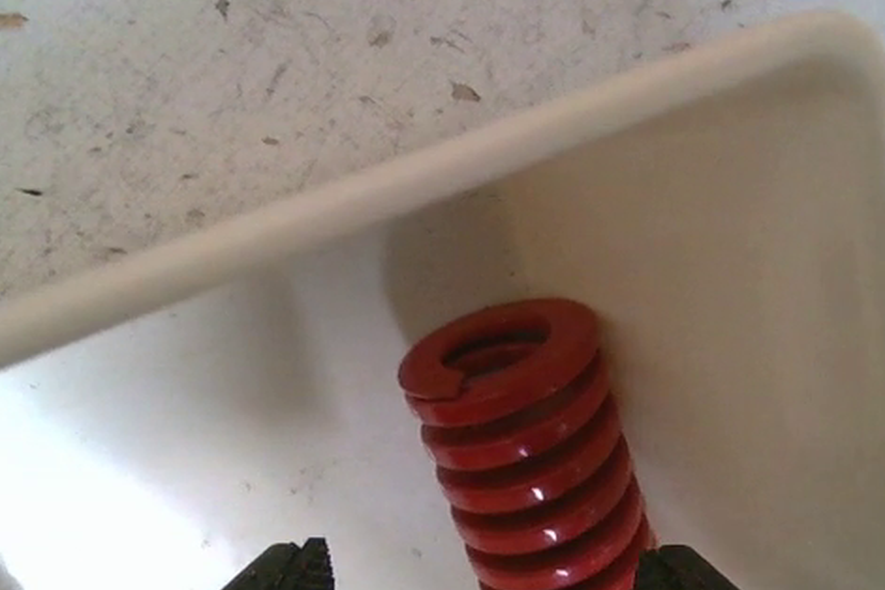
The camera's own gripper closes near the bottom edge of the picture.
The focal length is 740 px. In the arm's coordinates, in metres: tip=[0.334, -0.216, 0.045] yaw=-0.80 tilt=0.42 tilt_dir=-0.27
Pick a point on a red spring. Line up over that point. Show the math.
Red spring: at (508, 395)
Spot straight below the gripper: (458, 539)
Error right in the picture ≈ 0.005 m
Error up in the picture ≈ 0.025 m
Picture right, in the arm's axes = (cos(yaw), sin(yaw)) = (cos(-0.80), sin(-0.80)) = (0.697, -0.717)
Picture up, in the arm's axes = (-sin(yaw), cos(yaw)) = (0.717, 0.697)
Move = error right × picture right + error up × picture up = 0.005 × (0.697, -0.717) + 0.025 × (0.717, 0.697) = (0.021, 0.014) m
Target = tip + move = (0.334, -0.216) + (0.021, 0.014) = (0.355, -0.202) m
Distance to move = √(0.021² + 0.014²) = 0.025 m
Lined up already (within 0.02 m)? 0.025 ≥ 0.02, so no
